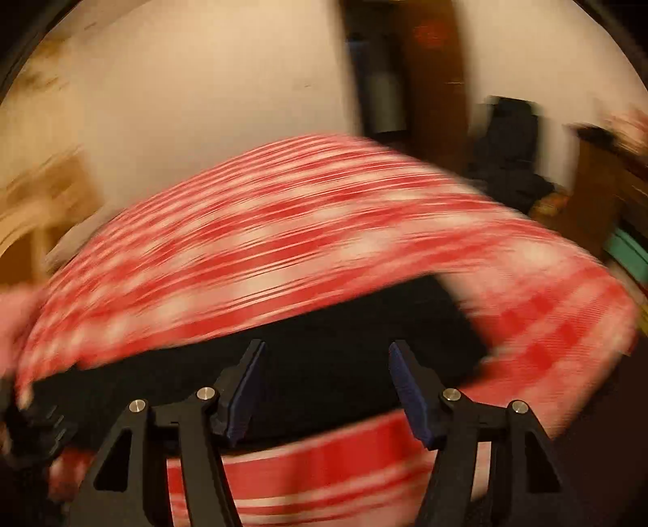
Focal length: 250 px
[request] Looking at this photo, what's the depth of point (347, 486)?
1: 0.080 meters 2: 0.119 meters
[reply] 2: 0.119 meters
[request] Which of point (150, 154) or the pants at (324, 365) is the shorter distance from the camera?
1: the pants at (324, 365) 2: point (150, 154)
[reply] 1: the pants at (324, 365)
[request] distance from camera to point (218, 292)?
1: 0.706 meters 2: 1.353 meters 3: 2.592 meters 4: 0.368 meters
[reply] 4: 0.368 meters
